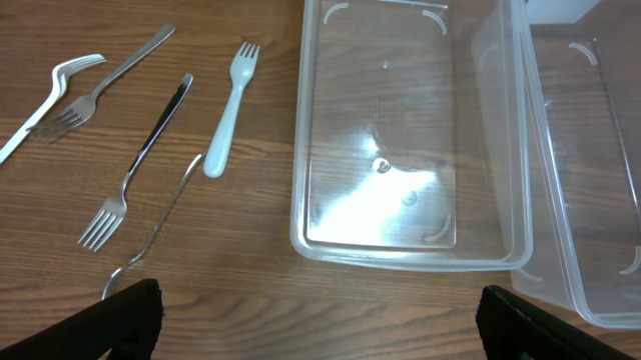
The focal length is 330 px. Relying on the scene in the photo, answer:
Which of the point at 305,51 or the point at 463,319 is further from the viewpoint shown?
the point at 305,51

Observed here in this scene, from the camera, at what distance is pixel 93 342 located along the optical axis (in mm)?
67

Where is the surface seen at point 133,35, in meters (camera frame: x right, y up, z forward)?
(-0.213, 0.165, 0.363)

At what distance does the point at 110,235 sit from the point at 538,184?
1.283 feet

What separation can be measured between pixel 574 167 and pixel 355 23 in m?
0.301

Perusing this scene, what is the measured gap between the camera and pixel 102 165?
33.2cm

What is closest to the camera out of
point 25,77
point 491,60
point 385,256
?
point 385,256

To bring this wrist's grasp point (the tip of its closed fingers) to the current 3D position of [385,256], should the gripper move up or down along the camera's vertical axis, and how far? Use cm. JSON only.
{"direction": "down", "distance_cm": 2.3}

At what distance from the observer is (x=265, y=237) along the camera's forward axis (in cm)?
32.9

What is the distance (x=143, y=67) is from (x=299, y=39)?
17.7 cm

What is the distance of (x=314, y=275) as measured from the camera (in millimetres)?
325

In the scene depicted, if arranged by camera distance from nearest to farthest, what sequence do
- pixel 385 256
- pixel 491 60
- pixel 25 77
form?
pixel 385 256
pixel 491 60
pixel 25 77

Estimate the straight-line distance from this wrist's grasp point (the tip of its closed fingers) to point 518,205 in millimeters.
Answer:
226

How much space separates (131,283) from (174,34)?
0.893 ft

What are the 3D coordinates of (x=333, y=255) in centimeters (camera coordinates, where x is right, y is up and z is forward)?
(0.8, -5.4, 23.6)

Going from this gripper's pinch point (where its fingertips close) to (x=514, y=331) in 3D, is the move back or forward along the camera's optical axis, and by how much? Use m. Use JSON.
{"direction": "back", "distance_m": 0.017}

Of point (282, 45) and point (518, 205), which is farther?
point (282, 45)

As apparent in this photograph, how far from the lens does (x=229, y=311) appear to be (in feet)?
1.028

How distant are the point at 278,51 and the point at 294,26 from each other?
0.038 m

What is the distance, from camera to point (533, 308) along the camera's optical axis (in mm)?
77

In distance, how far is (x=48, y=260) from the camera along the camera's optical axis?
31.1 centimetres

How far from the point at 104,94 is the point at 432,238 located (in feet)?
1.253

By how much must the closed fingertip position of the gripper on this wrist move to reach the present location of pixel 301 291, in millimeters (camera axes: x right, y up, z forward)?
(-19, -75, 226)

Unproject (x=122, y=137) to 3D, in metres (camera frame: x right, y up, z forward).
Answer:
(-0.210, 0.046, 0.340)

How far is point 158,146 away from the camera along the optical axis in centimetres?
34.0

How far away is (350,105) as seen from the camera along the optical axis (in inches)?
14.30

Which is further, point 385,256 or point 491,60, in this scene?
point 491,60
